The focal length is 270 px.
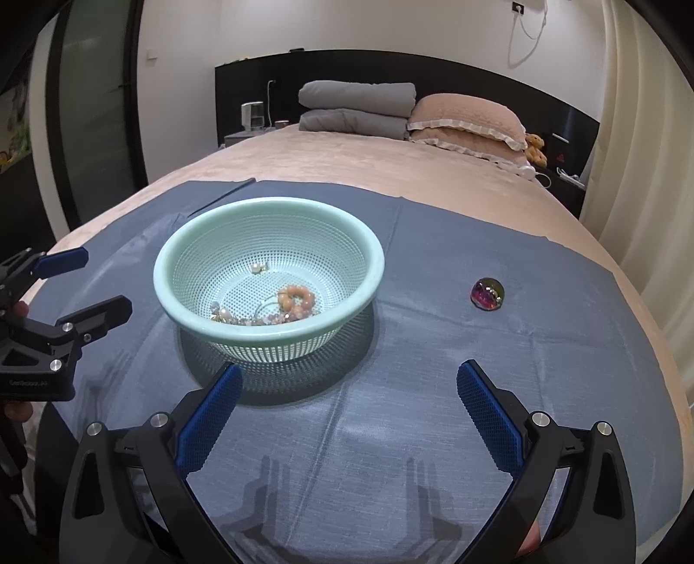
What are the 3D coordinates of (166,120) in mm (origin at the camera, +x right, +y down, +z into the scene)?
(-1284, -1194, 1295)

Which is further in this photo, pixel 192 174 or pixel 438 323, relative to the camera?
pixel 192 174

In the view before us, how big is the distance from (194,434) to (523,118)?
1.964m

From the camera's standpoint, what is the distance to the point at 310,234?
0.300m

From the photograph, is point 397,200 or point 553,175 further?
point 553,175

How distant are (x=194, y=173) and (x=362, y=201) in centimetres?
55.2

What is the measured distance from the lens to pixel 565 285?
1.110 ft

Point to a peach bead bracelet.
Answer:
(297, 300)

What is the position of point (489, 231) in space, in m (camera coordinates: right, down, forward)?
(0.268, -0.107, 0.444)

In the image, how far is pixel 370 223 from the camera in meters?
0.415

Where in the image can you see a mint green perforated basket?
(269,208)

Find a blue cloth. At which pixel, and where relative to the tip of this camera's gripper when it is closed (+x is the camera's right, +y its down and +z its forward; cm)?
[434, 412], offset (7.1, 6.6, 6.4)

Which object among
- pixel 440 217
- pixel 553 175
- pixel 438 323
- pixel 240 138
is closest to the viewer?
pixel 438 323

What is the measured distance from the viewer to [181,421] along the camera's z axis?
0.199 ft

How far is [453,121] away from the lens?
1.086 metres

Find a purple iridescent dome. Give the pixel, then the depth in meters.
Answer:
(488, 294), 0.287 meters

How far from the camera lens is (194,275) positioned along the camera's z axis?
0.802ft

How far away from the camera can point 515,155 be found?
3.417ft

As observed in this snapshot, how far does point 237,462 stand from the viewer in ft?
0.499

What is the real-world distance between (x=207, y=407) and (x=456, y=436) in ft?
0.614

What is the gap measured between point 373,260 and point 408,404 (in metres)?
0.124
